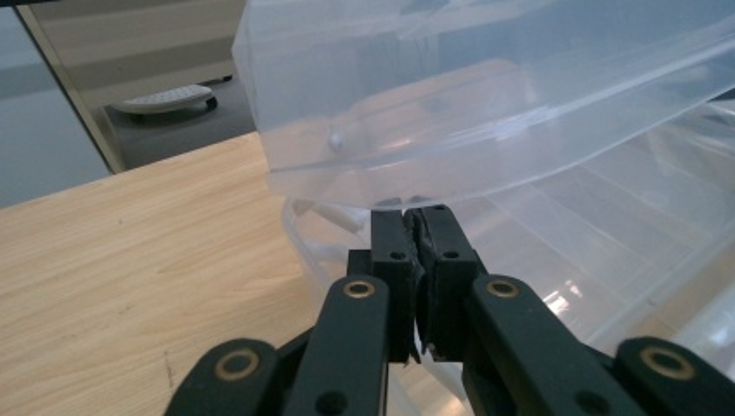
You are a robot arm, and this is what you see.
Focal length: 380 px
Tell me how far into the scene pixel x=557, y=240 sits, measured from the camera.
32.7 cm
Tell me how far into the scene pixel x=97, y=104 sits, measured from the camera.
119.2 cm
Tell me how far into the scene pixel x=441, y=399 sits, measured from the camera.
23.6 cm
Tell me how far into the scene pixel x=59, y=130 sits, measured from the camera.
114.4 cm
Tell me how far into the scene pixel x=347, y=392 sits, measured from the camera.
4.9 cm
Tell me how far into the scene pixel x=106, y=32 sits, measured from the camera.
110.6 cm
